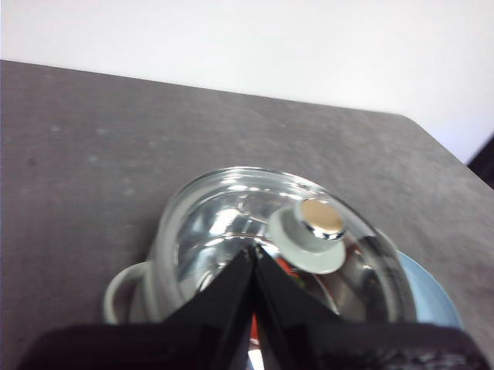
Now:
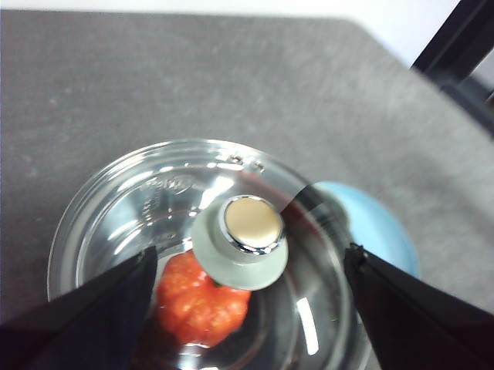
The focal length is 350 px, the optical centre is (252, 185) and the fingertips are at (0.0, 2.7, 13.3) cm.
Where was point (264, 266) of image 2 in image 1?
[325, 257]
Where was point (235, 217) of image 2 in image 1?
[308, 211]
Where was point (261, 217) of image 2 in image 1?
[327, 215]
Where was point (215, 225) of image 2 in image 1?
[290, 218]
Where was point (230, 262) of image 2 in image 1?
[299, 249]
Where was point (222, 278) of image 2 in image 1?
[293, 259]
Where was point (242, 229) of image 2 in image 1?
[313, 219]
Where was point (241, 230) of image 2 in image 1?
[312, 220]
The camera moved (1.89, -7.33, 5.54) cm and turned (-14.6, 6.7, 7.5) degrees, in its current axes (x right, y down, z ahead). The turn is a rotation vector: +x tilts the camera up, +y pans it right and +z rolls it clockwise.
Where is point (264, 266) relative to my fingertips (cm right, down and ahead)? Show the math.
In image 1: (325, 257)
Lens distortion: small
Without the rotation = (325, 257) rotated by (14.6, -6.7, -7.5) degrees = (285, 159)
Disparity in y = 159 - 266 = -107 px
Pixels from centre = 159 - 185 = -26 px
Depth = (focal length × move down - pixels from centre × move ahead) / disparity = (350 × (-7.33) - (-26) × 5.54) / (-107) = (-2565.5 - (-144.04)) / (-107) = -2421.46 / (-107) = 22.6 cm
Right of the camera = (x - centre x) × depth / focal length = (264 - 252) × 22.6 / 350 = 0.8 cm
Down from the camera = (y - centre y) × depth / focal length = (266 - 185) × 22.6 / 350 = 5.2 cm
Offset = (right, down, depth) - fingertips = (0.8, 5.2, 22.6) - (0.0, 2.7, 13.3) = (0.8, 2.5, 9.3) cm
If I closed now, would that point be between the fingertips? no
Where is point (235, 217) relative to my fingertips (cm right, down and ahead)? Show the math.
In image 1: (308, 211)
Lens distortion: small
Without the rotation = (308, 211) rotated by (14.6, -6.7, -7.5) degrees = (264, 117)
Disparity in y = 117 - 217 = -100 px
Pixels from centre = 117 - 185 = -68 px
Depth = (focal length × move down - pixels from centre × move ahead) / disparity = (350 × (-7.33) - (-68) × 5.54) / (-100) = (-2565.5 - (-376.72)) / (-100) = -2188.78 / (-100) = 21.9 cm
Right of the camera = (x - centre x) × depth / focal length = (235 - 252) × 21.9 / 350 = -1.1 cm
Down from the camera = (y - centre y) × depth / focal length = (217 - 185) × 21.9 / 350 = 2.0 cm
Offset = (right, down, depth) - fingertips = (-1.1, 2.0, 21.9) - (0.0, 2.7, 13.3) = (-1.1, -0.7, 8.6) cm
If I closed now, would that point be between the fingertips? no
